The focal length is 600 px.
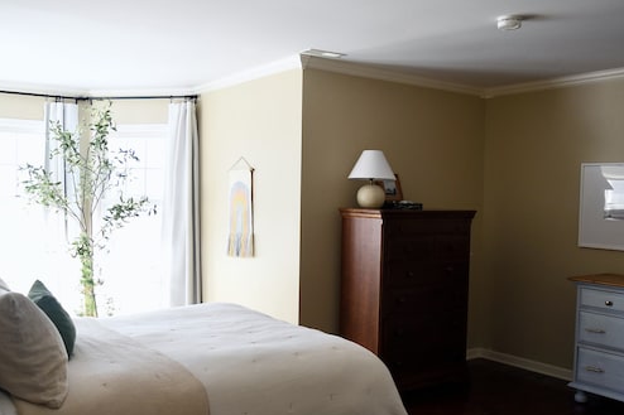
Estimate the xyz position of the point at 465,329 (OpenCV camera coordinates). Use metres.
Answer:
(1.21, 0.97, 4.75)

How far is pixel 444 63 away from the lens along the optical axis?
4540 mm

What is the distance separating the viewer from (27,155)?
5.69m

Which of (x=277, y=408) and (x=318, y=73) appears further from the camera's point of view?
(x=318, y=73)

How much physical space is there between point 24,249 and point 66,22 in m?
2.82

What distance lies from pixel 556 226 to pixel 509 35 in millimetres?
1985

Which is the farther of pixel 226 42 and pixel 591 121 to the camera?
pixel 591 121

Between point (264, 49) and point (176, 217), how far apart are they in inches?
81.2

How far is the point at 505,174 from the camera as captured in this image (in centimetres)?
545

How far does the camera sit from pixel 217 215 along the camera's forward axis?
5405 mm

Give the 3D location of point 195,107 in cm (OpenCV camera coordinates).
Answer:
(-109, -93, 566)

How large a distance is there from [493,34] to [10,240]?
455cm

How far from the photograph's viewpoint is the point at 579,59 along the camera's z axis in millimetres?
4356

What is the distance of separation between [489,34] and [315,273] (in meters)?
2.02

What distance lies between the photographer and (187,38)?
3.93 m

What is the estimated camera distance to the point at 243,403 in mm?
2323

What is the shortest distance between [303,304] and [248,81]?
1.91 meters

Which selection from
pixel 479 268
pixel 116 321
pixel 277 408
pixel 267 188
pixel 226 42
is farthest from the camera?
pixel 479 268

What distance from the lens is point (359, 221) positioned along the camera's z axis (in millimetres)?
4400

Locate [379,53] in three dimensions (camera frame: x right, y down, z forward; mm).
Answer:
(472, -1077, 4266)

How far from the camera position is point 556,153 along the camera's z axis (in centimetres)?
507

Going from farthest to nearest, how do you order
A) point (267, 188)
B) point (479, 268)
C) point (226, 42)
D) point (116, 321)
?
point (479, 268) > point (267, 188) > point (226, 42) > point (116, 321)

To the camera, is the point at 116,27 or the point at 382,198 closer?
the point at 116,27
